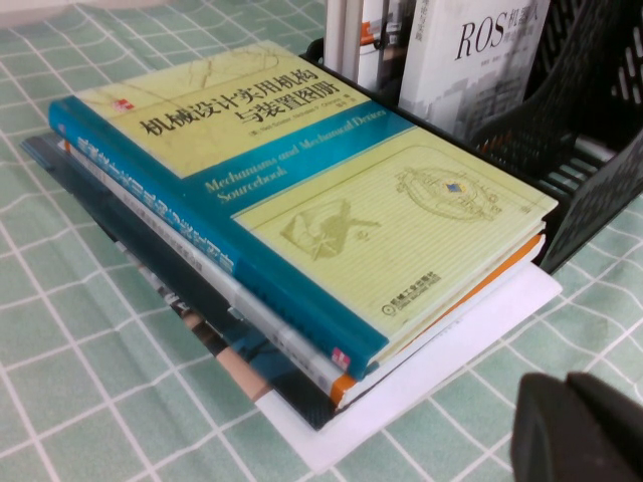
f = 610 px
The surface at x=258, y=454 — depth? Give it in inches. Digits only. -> 12.5
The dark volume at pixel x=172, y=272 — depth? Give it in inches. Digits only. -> 13.2
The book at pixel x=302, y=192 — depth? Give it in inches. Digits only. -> 13.7
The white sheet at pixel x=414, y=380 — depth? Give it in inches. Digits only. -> 12.2
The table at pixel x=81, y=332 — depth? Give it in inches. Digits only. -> 14.1
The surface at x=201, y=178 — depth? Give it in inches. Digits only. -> 13.6
